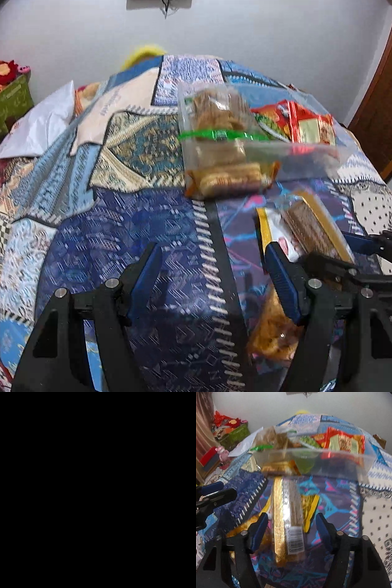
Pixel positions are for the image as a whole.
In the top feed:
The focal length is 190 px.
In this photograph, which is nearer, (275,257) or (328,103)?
(275,257)

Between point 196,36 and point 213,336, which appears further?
point 196,36

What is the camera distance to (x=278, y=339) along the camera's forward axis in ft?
0.315

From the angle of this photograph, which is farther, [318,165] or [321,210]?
[318,165]

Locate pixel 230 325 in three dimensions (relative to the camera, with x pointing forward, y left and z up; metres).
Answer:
(0.129, -0.026, -0.106)

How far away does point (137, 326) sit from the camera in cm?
13.0

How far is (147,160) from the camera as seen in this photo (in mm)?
265

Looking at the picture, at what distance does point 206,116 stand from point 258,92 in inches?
7.66

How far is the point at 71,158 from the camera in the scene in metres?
0.288

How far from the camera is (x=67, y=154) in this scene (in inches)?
11.63

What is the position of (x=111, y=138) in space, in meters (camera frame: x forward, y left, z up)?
(0.296, 0.147, 0.098)

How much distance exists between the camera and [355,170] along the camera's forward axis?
271 millimetres

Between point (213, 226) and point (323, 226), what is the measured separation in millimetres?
109

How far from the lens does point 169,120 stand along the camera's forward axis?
328 millimetres

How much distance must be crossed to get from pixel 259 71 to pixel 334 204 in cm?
141.9

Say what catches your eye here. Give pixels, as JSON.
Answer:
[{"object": "clear bin", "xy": [304, 150]}]

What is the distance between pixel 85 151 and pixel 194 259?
244mm

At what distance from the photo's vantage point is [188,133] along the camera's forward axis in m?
0.165
